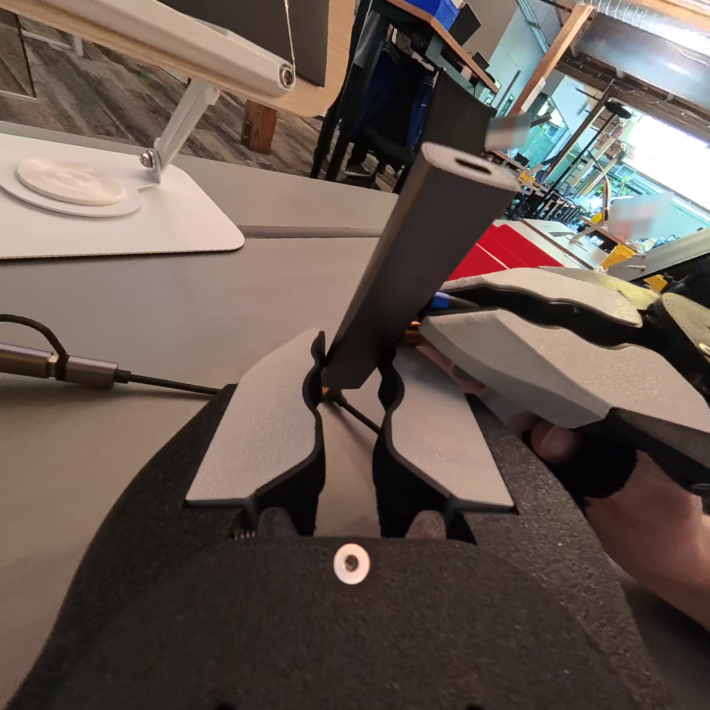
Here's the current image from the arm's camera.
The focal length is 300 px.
Let me know the depth of pixel (562, 261). No need to be exact.
128 centimetres.
Given pixel (113, 214) and pixel (438, 114), return the one closer to the camera.
Pixel (113, 214).
is pixel (283, 381) behind pixel (583, 533) depth-wise
Yes or no?
Yes.
What's the camera's distance to pixel (618, 673)? No need to be exact.
4 centimetres.
Say the depth of pixel (467, 652). No need to be exact.
4 centimetres.
